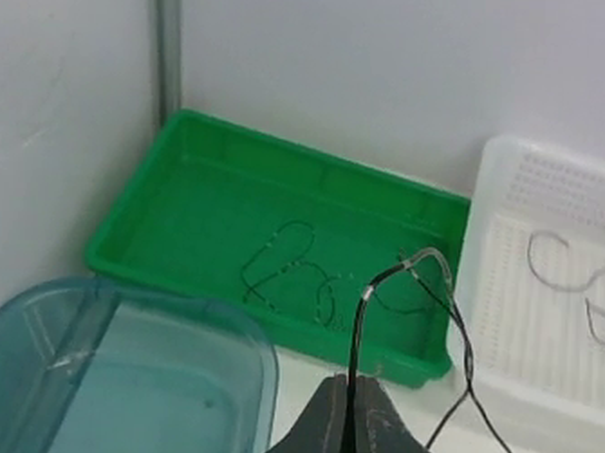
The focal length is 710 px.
<question>Length of the straight line joining the surface at (342, 280) and the surface at (53, 331)?</question>
<answer>30.7cm</answer>
<question>Which one is closer up, the surface at (159, 85) or the surface at (53, 331)?</question>
<answer>The surface at (53, 331)</answer>
<question>From the camera's point of view, which is nearer: the surface at (513, 123) or the surface at (118, 354)?</question>
<answer>The surface at (118, 354)</answer>
<question>What's the camera's distance to the surface at (275, 287)?</question>
<answer>77.9cm</answer>
